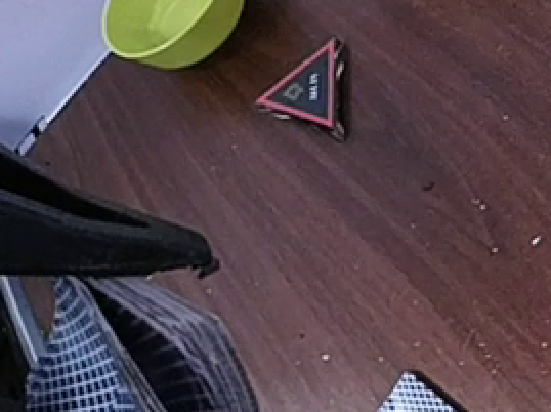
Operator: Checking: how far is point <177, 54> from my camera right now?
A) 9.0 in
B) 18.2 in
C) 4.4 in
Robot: B) 18.2 in
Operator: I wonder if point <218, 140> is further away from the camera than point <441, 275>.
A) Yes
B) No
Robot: A) Yes
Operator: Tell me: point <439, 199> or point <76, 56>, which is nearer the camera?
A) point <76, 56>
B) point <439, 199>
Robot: B) point <439, 199>
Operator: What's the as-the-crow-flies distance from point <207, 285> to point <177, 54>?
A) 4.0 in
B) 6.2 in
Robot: B) 6.2 in
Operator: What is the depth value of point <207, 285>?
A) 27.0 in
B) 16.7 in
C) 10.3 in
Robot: B) 16.7 in
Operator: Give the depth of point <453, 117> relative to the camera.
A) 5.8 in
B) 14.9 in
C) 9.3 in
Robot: B) 14.9 in
